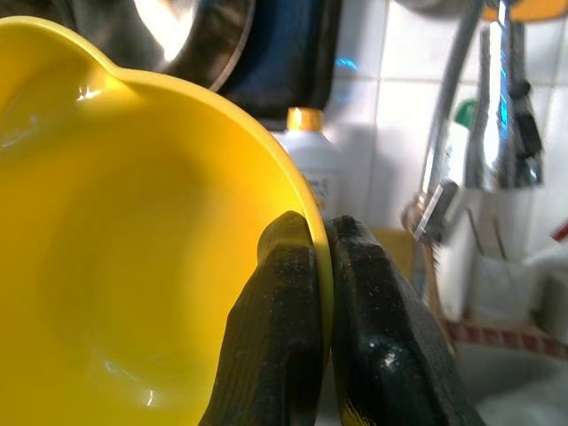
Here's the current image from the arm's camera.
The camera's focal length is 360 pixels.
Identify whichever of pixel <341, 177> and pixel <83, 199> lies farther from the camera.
pixel <341, 177>

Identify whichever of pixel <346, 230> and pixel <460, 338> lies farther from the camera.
pixel <460, 338>

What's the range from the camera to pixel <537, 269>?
approximately 39.5 cm

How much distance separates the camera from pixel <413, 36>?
approximately 43.3 cm

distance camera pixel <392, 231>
approximately 44.3 cm

